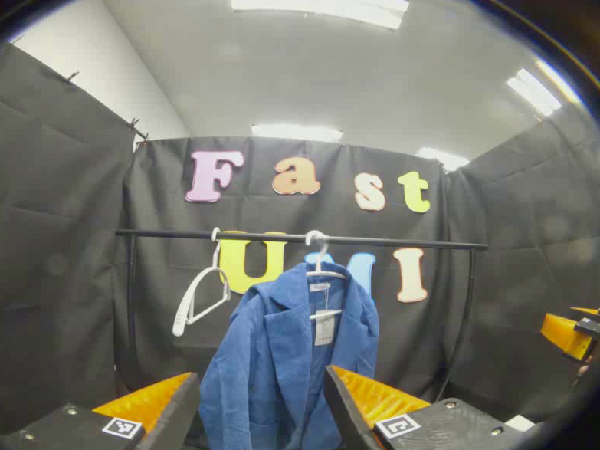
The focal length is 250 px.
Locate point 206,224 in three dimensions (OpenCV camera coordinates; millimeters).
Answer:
(-442, -10, 1103)

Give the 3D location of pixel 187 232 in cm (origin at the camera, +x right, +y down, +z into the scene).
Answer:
(-25.9, 1.6, 52.2)

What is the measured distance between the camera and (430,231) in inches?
49.18

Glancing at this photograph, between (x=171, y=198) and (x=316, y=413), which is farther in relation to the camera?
(x=171, y=198)

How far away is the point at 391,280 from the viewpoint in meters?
1.145

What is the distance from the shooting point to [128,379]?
0.692 meters

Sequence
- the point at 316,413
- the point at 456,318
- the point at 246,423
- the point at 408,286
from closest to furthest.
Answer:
the point at 246,423 → the point at 316,413 → the point at 456,318 → the point at 408,286

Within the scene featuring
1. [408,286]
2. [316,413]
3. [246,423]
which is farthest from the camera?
[408,286]

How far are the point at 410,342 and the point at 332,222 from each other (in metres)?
0.831

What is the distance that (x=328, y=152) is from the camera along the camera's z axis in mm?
1267

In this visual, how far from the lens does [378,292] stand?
1.121m

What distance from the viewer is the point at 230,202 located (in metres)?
1.147

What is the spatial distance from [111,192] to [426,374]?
205.6cm

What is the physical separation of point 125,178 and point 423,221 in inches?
64.82

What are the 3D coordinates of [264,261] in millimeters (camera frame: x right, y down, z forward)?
(-159, 186, 1093)

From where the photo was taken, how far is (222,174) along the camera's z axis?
1.170 metres

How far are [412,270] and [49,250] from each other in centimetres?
164.9

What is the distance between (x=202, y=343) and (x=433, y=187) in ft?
5.049

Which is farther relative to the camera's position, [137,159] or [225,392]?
[137,159]

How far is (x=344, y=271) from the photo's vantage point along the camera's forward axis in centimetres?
55.3

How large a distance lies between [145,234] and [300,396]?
53.7 centimetres

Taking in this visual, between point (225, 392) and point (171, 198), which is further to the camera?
point (171, 198)

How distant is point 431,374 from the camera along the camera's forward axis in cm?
104.3
